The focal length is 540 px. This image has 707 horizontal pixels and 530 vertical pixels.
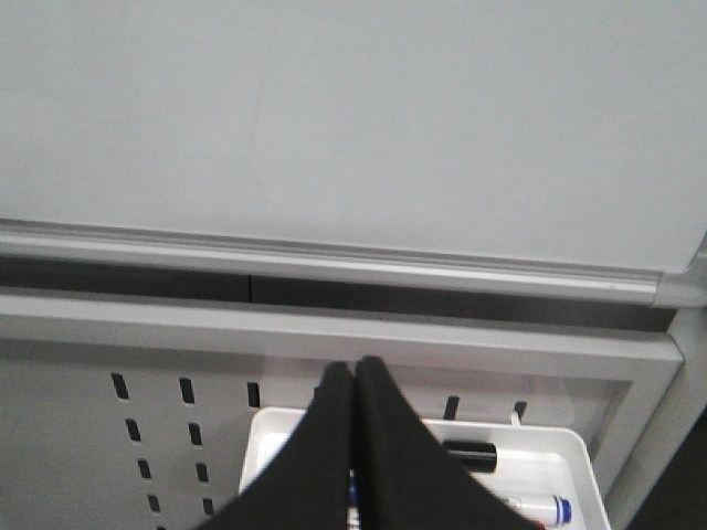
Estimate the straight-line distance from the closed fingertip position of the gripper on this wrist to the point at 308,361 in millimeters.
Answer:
194

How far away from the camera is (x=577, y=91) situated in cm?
20.9

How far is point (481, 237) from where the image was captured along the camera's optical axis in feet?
0.813

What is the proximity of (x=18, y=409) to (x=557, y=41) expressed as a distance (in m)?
0.364

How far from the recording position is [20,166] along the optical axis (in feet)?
0.769

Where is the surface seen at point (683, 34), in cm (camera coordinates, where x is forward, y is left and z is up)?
(19.7, -11.8, 7.9)

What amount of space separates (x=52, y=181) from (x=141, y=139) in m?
0.049

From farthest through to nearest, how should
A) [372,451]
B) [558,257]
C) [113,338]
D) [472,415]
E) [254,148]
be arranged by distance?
[472,415] > [113,338] > [558,257] > [254,148] > [372,451]

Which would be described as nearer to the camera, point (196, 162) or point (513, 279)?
point (196, 162)

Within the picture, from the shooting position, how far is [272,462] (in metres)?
0.077

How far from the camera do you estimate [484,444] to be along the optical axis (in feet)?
1.097

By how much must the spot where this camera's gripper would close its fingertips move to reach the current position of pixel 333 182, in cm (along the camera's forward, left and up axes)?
(11.6, 1.1, 6.2)

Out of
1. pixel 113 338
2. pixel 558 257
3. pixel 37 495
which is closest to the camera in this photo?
pixel 558 257

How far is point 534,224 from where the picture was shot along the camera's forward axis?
24.4 cm

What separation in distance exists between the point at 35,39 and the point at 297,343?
0.176 metres

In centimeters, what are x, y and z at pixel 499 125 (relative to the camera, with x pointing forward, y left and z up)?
(21.7, -5.7, 5.1)

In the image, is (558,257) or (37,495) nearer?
(558,257)

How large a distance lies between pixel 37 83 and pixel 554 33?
0.647 feet

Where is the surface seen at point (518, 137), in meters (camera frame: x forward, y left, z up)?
(0.220, -0.065, 0.047)

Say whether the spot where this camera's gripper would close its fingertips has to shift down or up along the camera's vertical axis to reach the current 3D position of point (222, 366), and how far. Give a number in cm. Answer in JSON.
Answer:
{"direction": "down", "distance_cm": 3.3}

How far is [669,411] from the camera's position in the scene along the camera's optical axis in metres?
0.301

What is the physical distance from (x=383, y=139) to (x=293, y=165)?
4.0 cm

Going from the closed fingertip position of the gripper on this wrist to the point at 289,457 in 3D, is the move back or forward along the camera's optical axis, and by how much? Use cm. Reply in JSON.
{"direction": "back", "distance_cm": 4.0}

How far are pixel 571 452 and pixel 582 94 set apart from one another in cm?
22.4

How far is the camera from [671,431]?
0.304m

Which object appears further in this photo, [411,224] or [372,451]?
[411,224]

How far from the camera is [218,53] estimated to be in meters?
0.203
